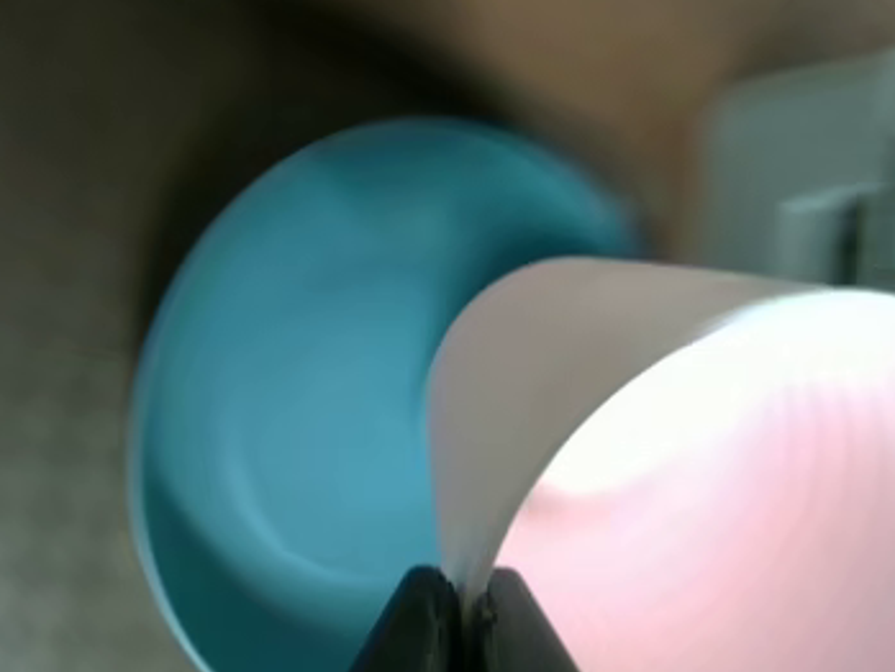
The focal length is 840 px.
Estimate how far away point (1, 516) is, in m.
0.24
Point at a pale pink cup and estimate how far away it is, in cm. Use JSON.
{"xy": [750, 457], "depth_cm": 13.9}
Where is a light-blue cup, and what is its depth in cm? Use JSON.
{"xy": [329, 278], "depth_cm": 28.8}
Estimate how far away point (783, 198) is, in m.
0.37
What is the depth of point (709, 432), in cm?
14.3
